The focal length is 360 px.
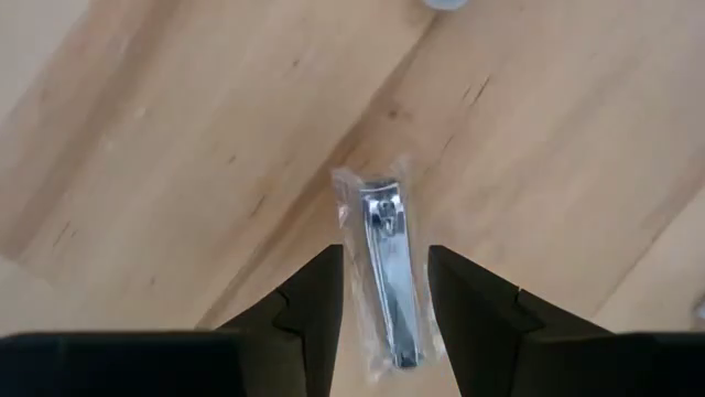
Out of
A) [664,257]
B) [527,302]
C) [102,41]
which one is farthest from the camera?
[664,257]

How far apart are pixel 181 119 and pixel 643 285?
0.675ft

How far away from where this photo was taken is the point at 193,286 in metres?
0.13

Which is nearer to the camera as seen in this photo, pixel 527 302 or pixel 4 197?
pixel 527 302

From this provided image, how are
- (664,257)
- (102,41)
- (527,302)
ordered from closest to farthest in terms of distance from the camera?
1. (527,302)
2. (102,41)
3. (664,257)

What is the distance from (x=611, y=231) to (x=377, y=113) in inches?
4.52

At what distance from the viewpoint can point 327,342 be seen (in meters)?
0.08

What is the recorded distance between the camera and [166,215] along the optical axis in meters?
0.13

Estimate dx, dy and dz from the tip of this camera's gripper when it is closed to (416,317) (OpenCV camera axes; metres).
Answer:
(0.015, 0.027, 0.034)

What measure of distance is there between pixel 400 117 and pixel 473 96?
0.03 meters

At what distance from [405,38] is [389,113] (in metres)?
0.03

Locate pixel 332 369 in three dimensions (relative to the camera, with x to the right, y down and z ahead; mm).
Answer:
(-6, 42, 89)

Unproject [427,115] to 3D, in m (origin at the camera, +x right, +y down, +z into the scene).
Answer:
(0.028, -0.033, 0.135)

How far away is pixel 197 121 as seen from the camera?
0.12 m

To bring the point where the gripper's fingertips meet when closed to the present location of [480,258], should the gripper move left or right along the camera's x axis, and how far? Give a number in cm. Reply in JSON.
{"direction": "right", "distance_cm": 4.2}

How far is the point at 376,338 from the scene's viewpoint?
0.15 m

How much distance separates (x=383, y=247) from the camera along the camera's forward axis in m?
0.13

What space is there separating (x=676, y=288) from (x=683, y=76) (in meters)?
0.09

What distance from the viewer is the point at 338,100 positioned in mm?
130

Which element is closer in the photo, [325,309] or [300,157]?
[325,309]

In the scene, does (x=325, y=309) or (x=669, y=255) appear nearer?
(x=325, y=309)

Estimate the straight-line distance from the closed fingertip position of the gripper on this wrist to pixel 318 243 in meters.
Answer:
0.04

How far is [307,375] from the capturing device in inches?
2.54

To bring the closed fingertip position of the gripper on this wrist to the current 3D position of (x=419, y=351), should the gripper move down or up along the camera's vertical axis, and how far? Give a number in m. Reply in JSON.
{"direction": "down", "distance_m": 0.041}

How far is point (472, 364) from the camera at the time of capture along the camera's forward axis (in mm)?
76

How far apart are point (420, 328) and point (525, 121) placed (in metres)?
0.09

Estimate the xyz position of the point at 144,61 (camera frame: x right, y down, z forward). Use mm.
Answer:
(-71, -48, 120)
